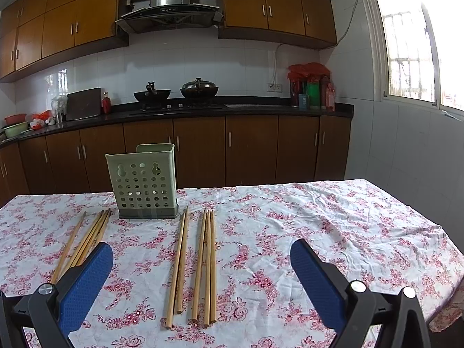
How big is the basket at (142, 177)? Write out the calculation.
True size ≈ 15.5 cm
Edge pixels: (139, 144), (143, 218)
Apparent size = √((143 - 139)² + (218 - 144)²) = 74 px
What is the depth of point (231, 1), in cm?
130.2
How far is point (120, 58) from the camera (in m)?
1.762
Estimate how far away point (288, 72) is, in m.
1.880
